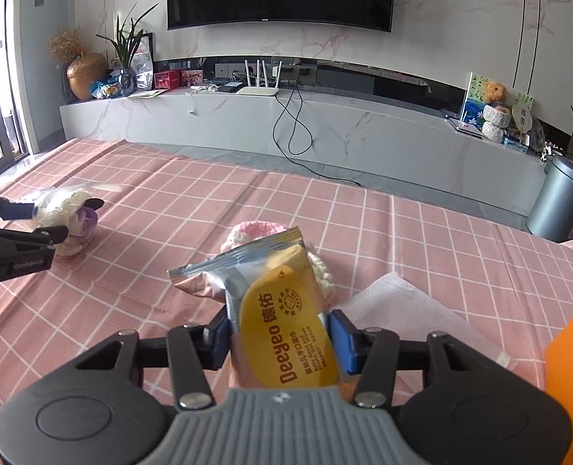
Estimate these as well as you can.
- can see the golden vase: Yes.
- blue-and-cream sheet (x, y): Not in view.
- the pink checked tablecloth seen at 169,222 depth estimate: 32.3 cm.
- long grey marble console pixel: 328,131
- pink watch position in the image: No pink watch in view.
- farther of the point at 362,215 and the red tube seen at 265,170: No red tube in view.
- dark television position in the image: 278,2
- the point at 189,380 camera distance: 6.3 cm.
